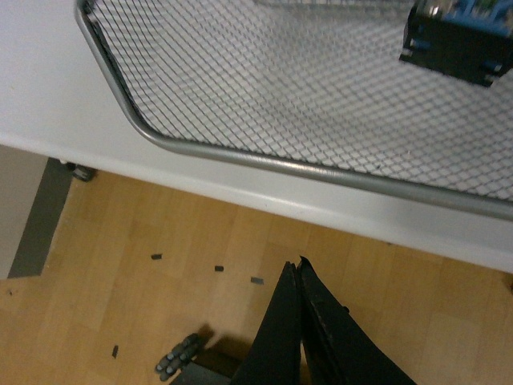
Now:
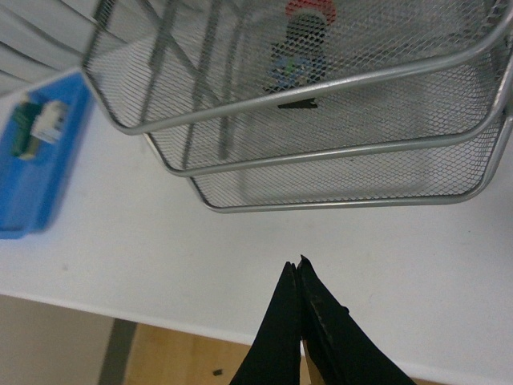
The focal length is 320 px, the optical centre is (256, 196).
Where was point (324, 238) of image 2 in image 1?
[424, 86]
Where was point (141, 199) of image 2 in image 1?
out of view
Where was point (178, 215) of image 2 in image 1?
[189, 26]
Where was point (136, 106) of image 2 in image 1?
out of view
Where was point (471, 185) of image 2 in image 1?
out of view
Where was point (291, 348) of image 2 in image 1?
on the gripper
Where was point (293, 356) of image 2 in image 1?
on the gripper
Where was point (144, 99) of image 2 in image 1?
out of view
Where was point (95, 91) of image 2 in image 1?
out of view
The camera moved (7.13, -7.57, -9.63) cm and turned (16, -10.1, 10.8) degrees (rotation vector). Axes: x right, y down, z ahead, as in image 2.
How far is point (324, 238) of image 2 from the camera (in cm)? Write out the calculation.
Same point in image 1: (424, 86)
Lens distortion: small
Corrected for the turn = (424, 86) rotated by (-16, 10.1, -10.8) degrees = (471, 137)
Shift in x = 471 - 324 = 147 px
Pixels from centre = 471 - 256 = 215 px
Depth = (focal length × move right - pixels from centre × move ahead) / shift = (320 × 7.13 - 215 × (-9.63)) / 147 = (2281.6 - (-2070.45)) / 147 = 4352.05 / 147 = 29.6 cm
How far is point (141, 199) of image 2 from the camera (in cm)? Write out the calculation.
Same point in image 1: out of view, so can't triangulate
Depth ≈ 42.7 cm
